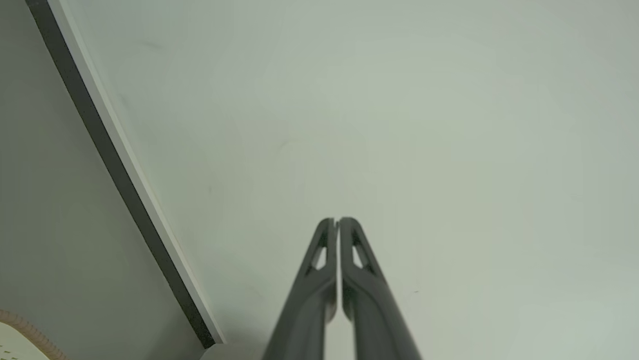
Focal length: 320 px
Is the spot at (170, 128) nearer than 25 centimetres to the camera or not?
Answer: Nope
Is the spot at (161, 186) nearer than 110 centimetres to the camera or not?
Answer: Yep
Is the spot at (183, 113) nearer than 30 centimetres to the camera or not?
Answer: Nope
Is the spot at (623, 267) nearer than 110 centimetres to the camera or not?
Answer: Yep
